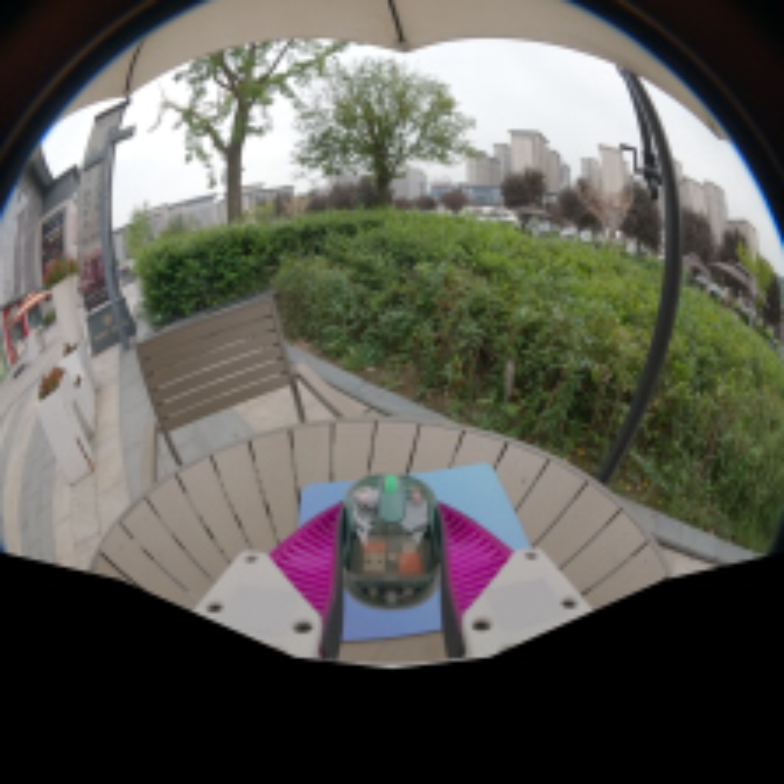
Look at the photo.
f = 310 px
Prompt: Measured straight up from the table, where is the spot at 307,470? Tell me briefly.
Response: Its height is 0.0 centimeters.

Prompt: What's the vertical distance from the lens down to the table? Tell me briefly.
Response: It's 31.4 centimeters up.

